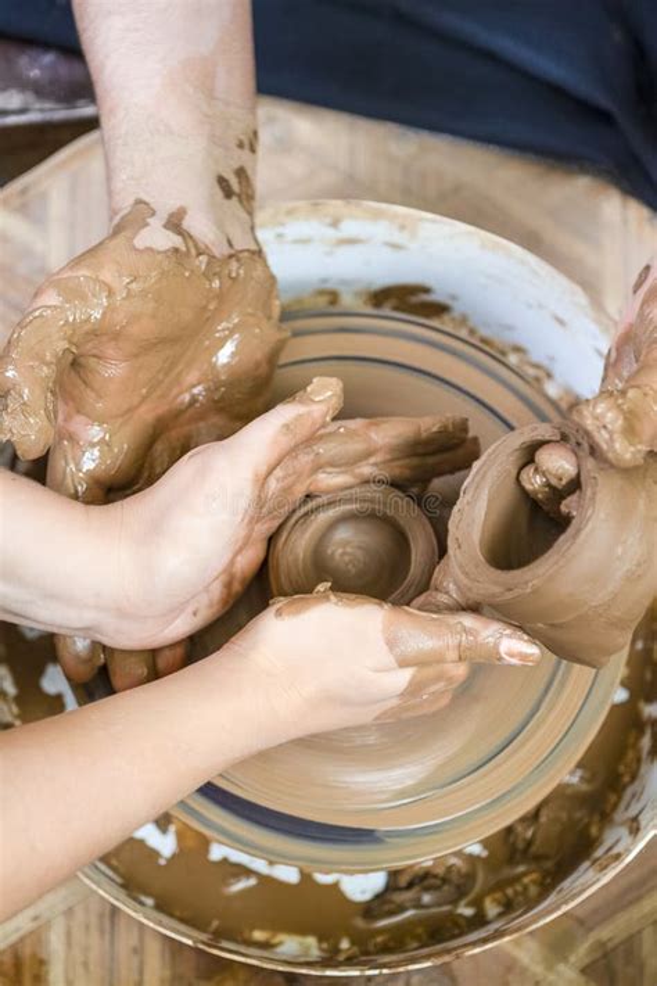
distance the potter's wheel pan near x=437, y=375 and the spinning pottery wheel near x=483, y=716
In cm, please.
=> roughly 20.6 cm
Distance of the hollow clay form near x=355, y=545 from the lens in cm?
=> roughly 85.6 cm
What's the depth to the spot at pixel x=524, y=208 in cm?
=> roughly 101.1 cm
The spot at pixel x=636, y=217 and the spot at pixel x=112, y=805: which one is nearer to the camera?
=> the spot at pixel x=112, y=805
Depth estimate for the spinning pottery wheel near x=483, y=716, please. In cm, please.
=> roughly 85.5 cm
